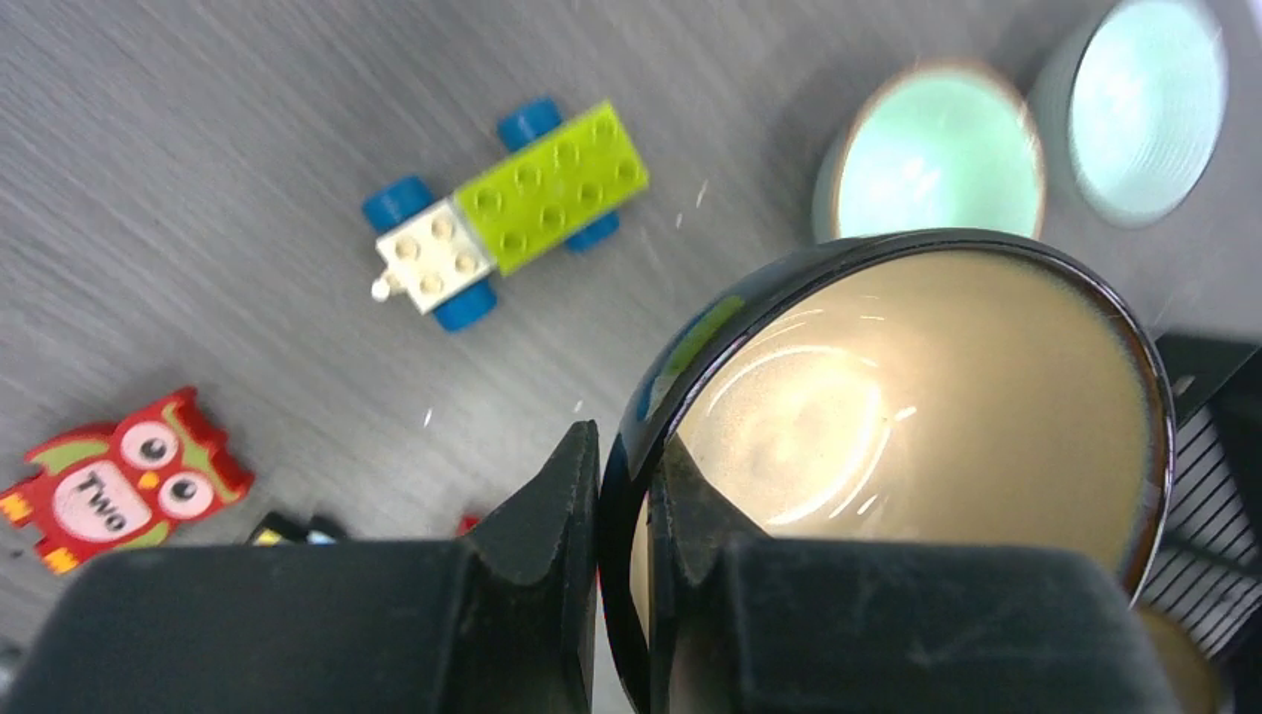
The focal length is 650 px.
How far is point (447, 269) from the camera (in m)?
0.254
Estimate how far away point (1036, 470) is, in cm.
15.3
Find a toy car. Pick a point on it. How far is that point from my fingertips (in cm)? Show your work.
Where the fingertips would meet: at (619, 438), depth: about 14.9 cm
Toy car: at (540, 200), depth: about 22.3 cm
Forward = object depth - fingertip depth = 22.3 - 14.9 = 7.4 cm
Right of the fingertips: about -2.9 cm
Down from the fingertips: about -7.4 cm
Straight-line distance = sqrt(forward^2 + right^2 + down^2) = sqrt(7.4^2 + (-2.9)^2 + (-7.4)^2) = 10.9 cm
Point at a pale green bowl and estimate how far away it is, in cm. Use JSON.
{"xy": [935, 162], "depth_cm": 29.9}
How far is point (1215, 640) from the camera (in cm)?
52.4
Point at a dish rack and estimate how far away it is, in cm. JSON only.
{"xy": [1203, 588], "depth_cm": 50.7}
